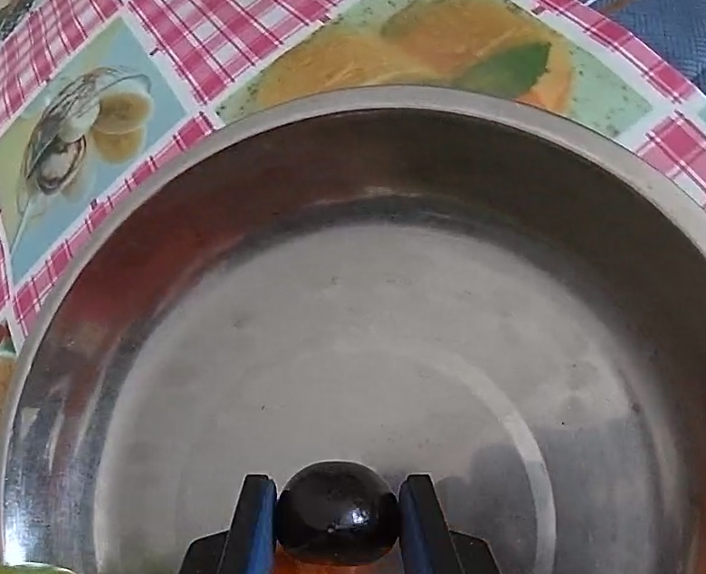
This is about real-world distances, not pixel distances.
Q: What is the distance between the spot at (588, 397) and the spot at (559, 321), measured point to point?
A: 0.8 inches
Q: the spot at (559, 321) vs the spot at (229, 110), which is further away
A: the spot at (229, 110)
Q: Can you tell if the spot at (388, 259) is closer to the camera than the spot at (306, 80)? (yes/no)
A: yes
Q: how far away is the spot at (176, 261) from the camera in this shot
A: 6.8 inches
